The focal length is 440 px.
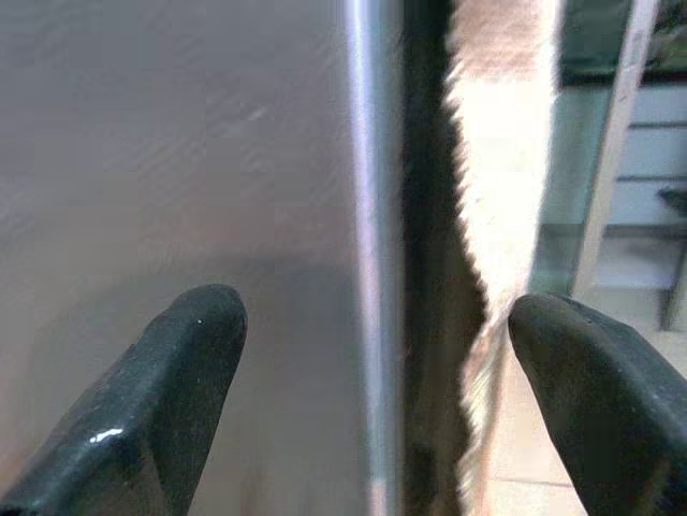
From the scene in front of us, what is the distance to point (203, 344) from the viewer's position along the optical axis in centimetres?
7.6

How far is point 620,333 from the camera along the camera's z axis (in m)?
0.072

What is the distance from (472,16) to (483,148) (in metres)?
0.024

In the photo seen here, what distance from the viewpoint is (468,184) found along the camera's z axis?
8.9 cm

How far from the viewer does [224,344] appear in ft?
0.286

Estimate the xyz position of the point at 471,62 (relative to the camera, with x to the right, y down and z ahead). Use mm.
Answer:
(24, -37, 82)

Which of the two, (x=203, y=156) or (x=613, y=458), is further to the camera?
(x=203, y=156)

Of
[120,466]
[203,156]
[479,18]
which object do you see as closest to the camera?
[120,466]

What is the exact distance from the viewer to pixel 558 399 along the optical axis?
0.269ft

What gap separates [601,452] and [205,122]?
0.105m

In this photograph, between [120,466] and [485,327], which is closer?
[120,466]

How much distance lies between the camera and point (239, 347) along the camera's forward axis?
0.099 meters

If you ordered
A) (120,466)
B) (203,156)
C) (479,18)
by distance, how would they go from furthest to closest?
(203,156) → (479,18) → (120,466)

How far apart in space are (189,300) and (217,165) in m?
0.042

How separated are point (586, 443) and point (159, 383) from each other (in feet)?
0.226

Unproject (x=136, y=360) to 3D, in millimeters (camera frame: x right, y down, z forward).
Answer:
(-31, 15, 65)

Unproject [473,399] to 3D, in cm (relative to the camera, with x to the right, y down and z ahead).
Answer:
(2.8, 3.1, 9.4)

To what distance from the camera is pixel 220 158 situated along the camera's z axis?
0.110 meters

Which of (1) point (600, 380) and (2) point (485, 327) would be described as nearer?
(1) point (600, 380)

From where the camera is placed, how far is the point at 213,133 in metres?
0.107

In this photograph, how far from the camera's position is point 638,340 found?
70 millimetres

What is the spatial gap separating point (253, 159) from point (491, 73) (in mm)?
58
